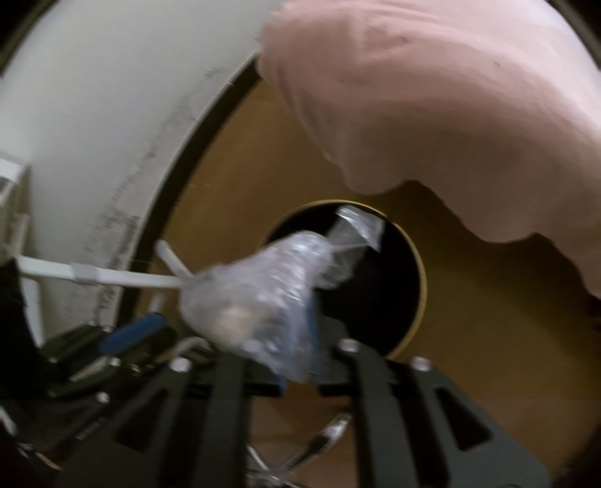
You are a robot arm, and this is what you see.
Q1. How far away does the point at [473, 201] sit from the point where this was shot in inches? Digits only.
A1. 7.9

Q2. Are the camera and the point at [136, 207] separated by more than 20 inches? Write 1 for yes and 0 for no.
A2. 1

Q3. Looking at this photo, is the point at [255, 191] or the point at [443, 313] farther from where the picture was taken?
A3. point at [255, 191]

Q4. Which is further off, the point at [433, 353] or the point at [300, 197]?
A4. point at [300, 197]

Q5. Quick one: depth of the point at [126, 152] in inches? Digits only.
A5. 21.4

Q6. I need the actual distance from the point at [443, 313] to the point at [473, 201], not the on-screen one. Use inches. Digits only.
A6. 12.5

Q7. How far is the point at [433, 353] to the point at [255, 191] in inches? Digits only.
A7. 24.9

